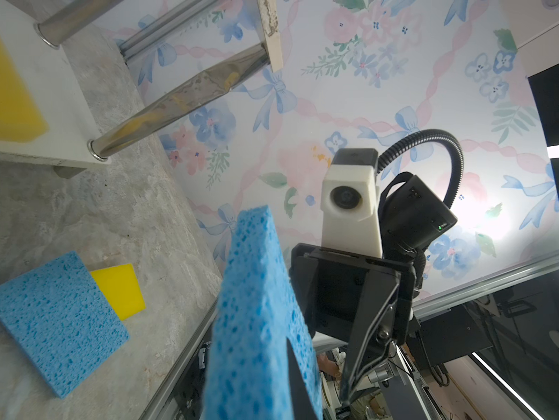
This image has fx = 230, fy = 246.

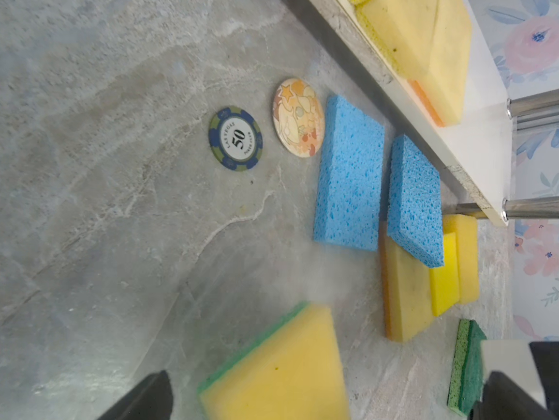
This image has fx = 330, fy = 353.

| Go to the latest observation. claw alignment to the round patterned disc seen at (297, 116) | Left 19 mm, up 31 mm. |
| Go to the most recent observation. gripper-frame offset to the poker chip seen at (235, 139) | Left 57 mm, up 27 mm, forward 150 mm. |
